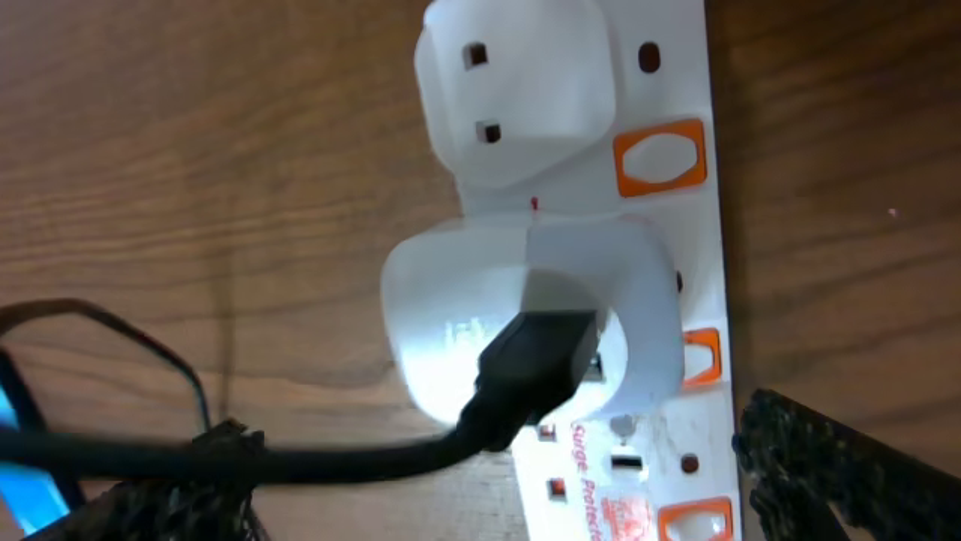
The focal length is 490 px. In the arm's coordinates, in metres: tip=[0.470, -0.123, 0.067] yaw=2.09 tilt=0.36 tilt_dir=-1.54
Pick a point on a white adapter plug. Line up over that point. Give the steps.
White adapter plug: pixel (449, 329)
Spot straight below the gripper: (548, 314)
Error right in the picture ≈ -0.012 m
Error up in the picture ≈ 0.016 m (as if seen from straight overhead; perspective puts the point's pixel below the landing spot)
Picture right, in the arm's axes = (cos(yaw), sin(yaw)) = (cos(2.09), sin(2.09)) = (-0.496, 0.868)
Picture up, in the arm's axes = (-sin(yaw), cos(yaw)) = (-0.868, -0.496)
Move = error right · picture right + error up · picture up = -0.012 · (-0.496, 0.868) + 0.016 · (-0.868, -0.496) = (-0.008, -0.018) m
Goal = tip + move = (0.470, -0.123) + (-0.008, -0.018) = (0.462, -0.141) m
Distance to move = √((-0.008)² + (-0.018)²) = 0.01970 m
Lined up before the move (within 0.02 m)? 0.01970 < 0.02, so yes
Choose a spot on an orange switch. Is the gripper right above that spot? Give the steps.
Orange switch: pixel (700, 356)
Spot straight below the gripper: (548, 314)
Error right in the picture ≈ 0.045 m
Error up in the picture ≈ 0.002 m
Picture right, in the arm's axes = (cos(yaw), sin(yaw)) = (cos(2.09), sin(2.09)) = (-0.496, 0.868)
Picture up, in the arm's axes = (-sin(yaw), cos(yaw)) = (-0.868, -0.496)
Move = error right · picture right + error up · picture up = 0.045 · (-0.496, 0.868) + 0.002 · (-0.868, -0.496) = (-0.024, 0.038) m
Goal = tip + move = (0.470, -0.123) + (-0.024, 0.038) = (0.446, -0.085) m
Distance to move = √((-0.024)² + 0.038²) = 0.045 m
Lined up (within 0.02 m)? 0.045 ≥ 0.02, so no
